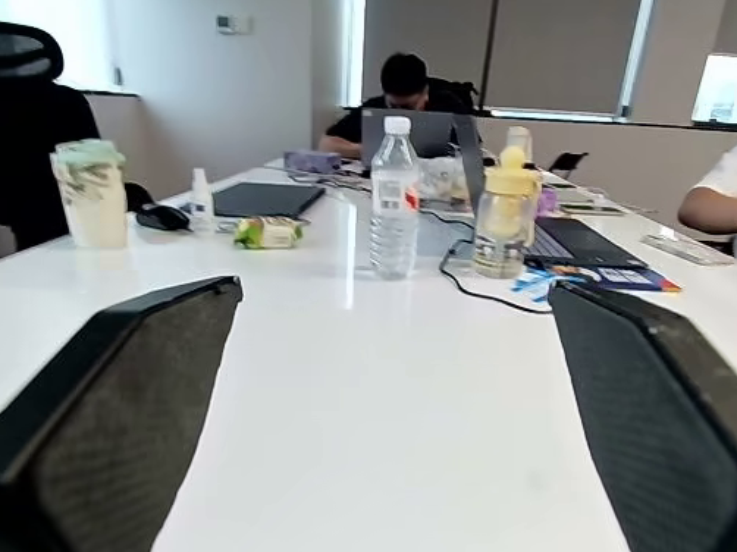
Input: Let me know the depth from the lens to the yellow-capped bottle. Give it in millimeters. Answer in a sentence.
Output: It's about 665 mm away.
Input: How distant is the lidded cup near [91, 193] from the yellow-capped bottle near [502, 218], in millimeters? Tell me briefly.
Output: Straight line: 605 mm.
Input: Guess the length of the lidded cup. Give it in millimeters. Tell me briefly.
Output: About 162 mm, I think.
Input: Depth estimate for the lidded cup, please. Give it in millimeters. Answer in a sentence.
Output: The camera is 650 mm from the lidded cup.
